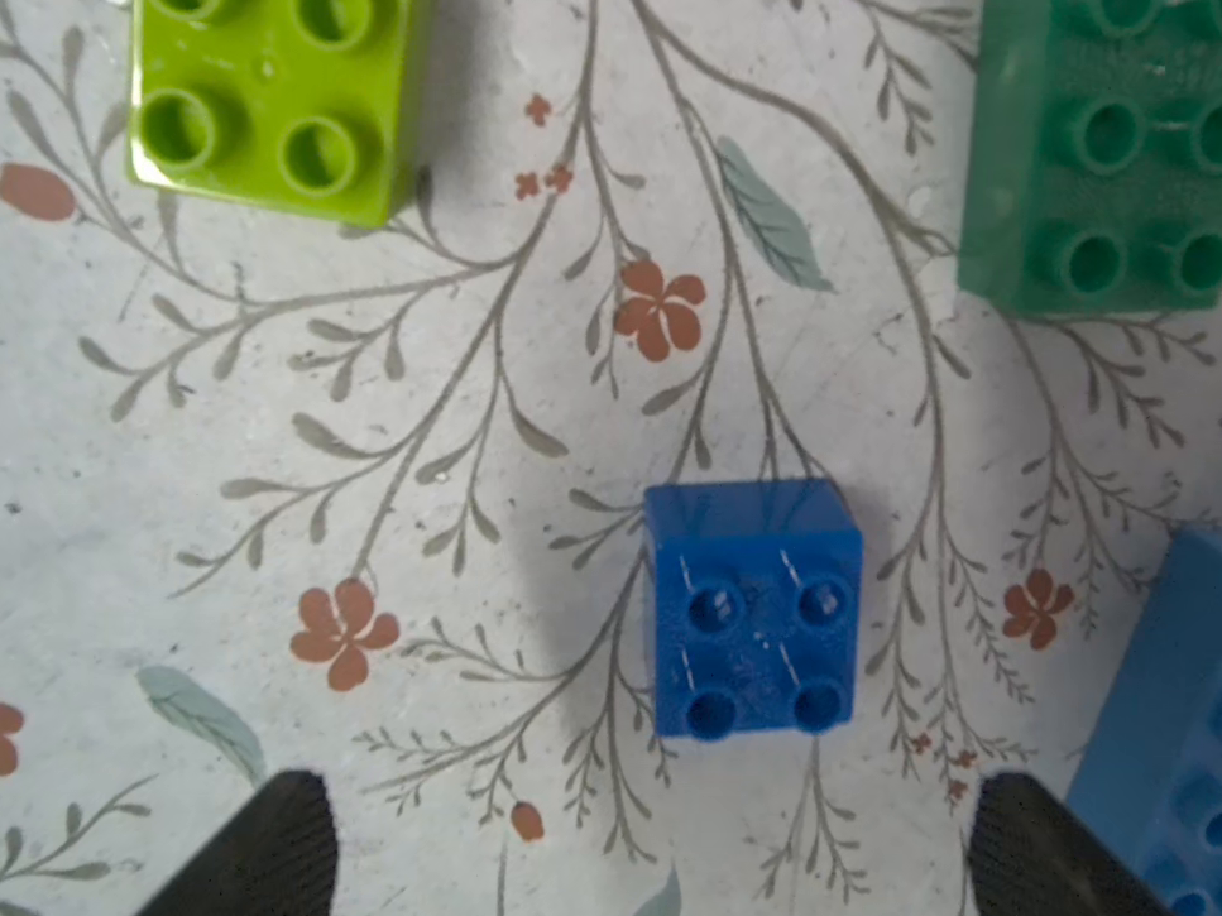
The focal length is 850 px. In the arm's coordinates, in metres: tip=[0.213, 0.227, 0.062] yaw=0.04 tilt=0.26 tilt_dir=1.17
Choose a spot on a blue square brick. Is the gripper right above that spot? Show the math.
Blue square brick: at (756, 545)
Where the gripper would land: (620, 580)
Error right in the picture ≈ 0.019 m
Error up in the picture ≈ 0.015 m
Picture right, in the arm's axes = (cos(yaw), sin(yaw)) = (cos(0.04), sin(0.04)) = (0.999, 0.040)
Picture up, in the arm's axes = (-sin(yaw), cos(yaw)) = (-0.040, 0.999)
Move = error right × picture right + error up × picture up = 0.019 × (0.999, 0.040) + 0.015 × (-0.040, 0.999) = (0.018, 0.016) m
New position = tip + move = (0.213, 0.227) + (0.018, 0.016) = (0.231, 0.243) m
Distance to move = √(0.018² + 0.016²) = 0.024 m
Lined up (within 0.02 m)? 0.024 ≥ 0.02, so no
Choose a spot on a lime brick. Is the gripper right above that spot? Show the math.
Lime brick: at (276, 29)
Where the gripper would land: (620, 580)
Error right in the picture ≈ -0.044 m
Error up in the picture ≈ 0.082 m
Picture right, in the arm's axes = (cos(yaw), sin(yaw)) = (cos(0.04), sin(0.04)) = (0.999, 0.040)
Picture up, in the arm's axes = (-sin(yaw), cos(yaw)) = (-0.040, 0.999)
Move = error right × picture right + error up × picture up = -0.044 × (0.999, 0.040) + 0.082 × (-0.040, 0.999) = (-0.047, 0.080) m
New position = tip + move = (0.213, 0.227) + (-0.047, 0.080) = (0.166, 0.307) m
Distance to move = √((-0.047)² + 0.080²) = 0.093 m
Lined up (within 0.02 m)? 0.093 ≥ 0.02, so no
